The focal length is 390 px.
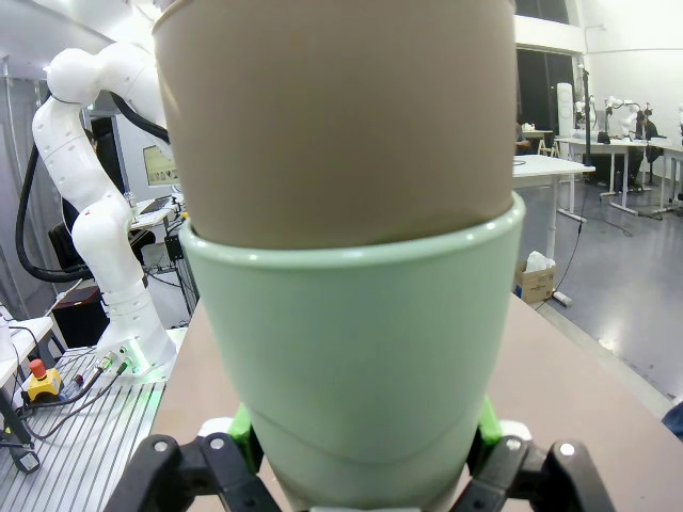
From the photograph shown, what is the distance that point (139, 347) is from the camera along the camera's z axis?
2.520 feet

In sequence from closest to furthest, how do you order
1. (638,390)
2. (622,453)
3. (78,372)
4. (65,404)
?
(622,453) → (65,404) → (78,372) → (638,390)

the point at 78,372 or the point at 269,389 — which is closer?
the point at 269,389

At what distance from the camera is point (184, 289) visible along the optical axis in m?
2.370

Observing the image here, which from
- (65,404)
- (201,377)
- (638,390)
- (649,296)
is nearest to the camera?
(201,377)

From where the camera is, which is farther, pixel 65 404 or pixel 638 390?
pixel 638 390

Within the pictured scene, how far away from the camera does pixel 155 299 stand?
2377 mm

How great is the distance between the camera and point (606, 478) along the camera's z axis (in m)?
0.272

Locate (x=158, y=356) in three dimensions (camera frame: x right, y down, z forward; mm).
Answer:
(-424, 204, 802)

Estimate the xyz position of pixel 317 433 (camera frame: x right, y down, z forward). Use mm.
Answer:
(-5, 35, 77)

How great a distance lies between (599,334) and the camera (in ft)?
5.907

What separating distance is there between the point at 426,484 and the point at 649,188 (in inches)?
249.08

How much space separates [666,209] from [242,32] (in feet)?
17.246

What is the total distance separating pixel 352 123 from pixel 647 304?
276.2 cm

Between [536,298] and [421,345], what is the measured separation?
8.218 ft

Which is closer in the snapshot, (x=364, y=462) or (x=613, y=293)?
(x=364, y=462)

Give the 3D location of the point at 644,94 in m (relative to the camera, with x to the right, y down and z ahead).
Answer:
(4.207, -2.428, 3.718)

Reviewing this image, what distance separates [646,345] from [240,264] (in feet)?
7.641

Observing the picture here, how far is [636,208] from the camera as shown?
366.9cm

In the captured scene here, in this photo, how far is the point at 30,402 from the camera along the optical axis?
0.664 meters

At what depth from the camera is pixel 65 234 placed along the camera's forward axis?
2257mm

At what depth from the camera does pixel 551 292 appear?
2.249m

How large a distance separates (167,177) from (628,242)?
13.822ft
